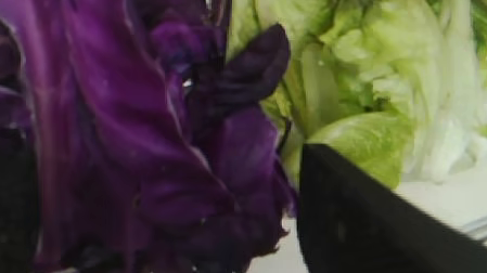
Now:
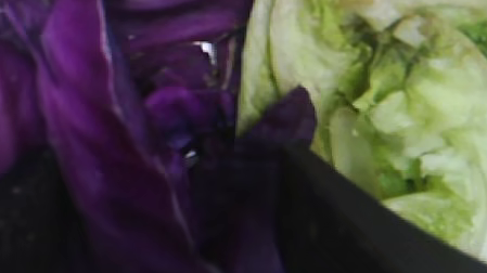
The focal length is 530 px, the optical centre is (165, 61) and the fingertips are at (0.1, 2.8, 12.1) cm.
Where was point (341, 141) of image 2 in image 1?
[310, 72]
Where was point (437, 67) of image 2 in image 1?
[387, 9]
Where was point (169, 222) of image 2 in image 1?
[163, 114]
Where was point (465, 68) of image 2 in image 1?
[409, 9]
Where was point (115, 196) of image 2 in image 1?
[120, 100]
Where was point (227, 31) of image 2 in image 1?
out of view
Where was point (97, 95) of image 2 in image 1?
[111, 16]
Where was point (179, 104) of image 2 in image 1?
[180, 36]
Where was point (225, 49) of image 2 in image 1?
out of view
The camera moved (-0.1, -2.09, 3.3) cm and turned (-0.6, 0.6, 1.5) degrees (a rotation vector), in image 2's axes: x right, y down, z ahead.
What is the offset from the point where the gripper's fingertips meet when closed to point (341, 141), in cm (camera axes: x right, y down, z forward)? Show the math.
In image 1: (310, 72)
Lens distortion: small
Corrected for the turn = (310, 72) rotated by (0.6, -0.6, -1.5) degrees = (304, 63)
Disparity in y = 63 - 141 = -78 px
Pixels from centre = 63 - 61 = 2 px
Depth = (focal length * move down - pixels from centre * move ahead) / disparity = (530 * (-2.09) - 2 * 3.3) / (-78) = (-1107.7 - 6.6) / (-78) = -1114.3 / (-78) = 14.3 cm
Right of the camera = (x - centre x) * depth / focal length = (341 - 165) * 14.3 / 530 = 4.7 cm
Down from the camera = (y - centre y) * depth / focal length = (141 - 61) * 14.3 / 530 = 2.2 cm
From the fingertips = (right, down, depth) - fingertips = (4.7, 2.2, 14.3) - (0.1, 2.8, 12.1) = (4.6, -0.6, 2.2) cm
Between the fingers? no
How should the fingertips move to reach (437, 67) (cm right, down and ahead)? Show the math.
In image 1: (387, 9)
Lens distortion: small
Corrected for the turn = (387, 9) rotated by (0.6, -0.6, -1.5) degrees = (379, -2)
Disparity in y = -2 - 67 = -69 px
Pixels from centre = -2 - 61 = -63 px
Depth = (focal length * move down - pixels from centre * move ahead) / disparity = (530 * (-2.09) - (-63) * 3.3) / (-69) = (-1107.7 - (-207.9)) / (-69) = -899.8 / (-69) = 13.0 cm
Right of the camera = (x - centre x) * depth / focal length = (437 - 165) * 13.0 / 530 = 6.7 cm
Down from the camera = (y - centre y) * depth / focal length = (67 - 61) * 13.0 / 530 = 0.1 cm
From the fingertips = (right, down, depth) - fingertips = (6.7, 0.1, 13.0) - (0.1, 2.8, 12.1) = (6.6, -2.7, 0.9) cm
Between the fingers? no
